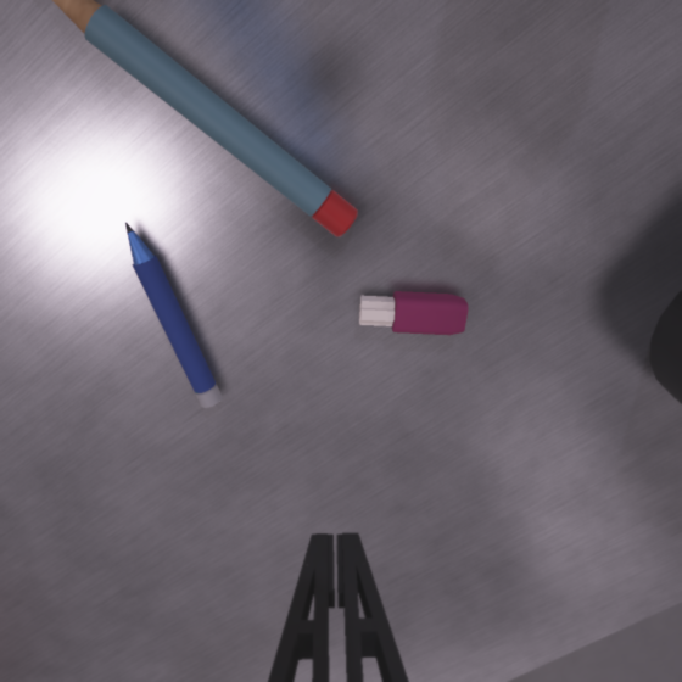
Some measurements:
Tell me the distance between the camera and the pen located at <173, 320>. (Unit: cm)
About 23.9 centimeters
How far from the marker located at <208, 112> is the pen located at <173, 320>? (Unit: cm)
About 8.9 centimeters
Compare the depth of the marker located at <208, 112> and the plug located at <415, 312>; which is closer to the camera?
The marker
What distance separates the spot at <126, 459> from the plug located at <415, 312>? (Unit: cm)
About 17.2 centimeters
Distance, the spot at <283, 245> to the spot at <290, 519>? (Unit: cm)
About 15.9 centimeters
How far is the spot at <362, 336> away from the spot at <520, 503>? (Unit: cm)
About 13.9 centimeters
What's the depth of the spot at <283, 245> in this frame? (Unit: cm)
About 23.6 centimeters
